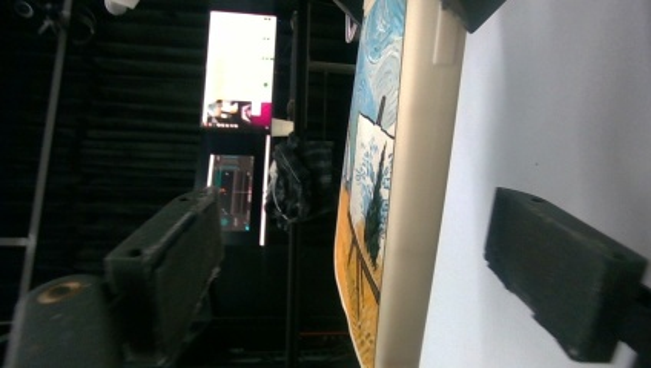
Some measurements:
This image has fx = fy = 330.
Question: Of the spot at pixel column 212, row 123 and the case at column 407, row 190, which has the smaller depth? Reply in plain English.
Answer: The case at column 407, row 190 sits closer.

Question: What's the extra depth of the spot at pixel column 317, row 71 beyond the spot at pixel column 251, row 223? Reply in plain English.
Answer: About 41 cm.

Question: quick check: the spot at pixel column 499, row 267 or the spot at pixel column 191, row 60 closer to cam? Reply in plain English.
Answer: The spot at pixel column 499, row 267, I think.

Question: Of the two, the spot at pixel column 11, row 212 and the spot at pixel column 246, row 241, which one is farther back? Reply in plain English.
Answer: It's the spot at pixel column 11, row 212.

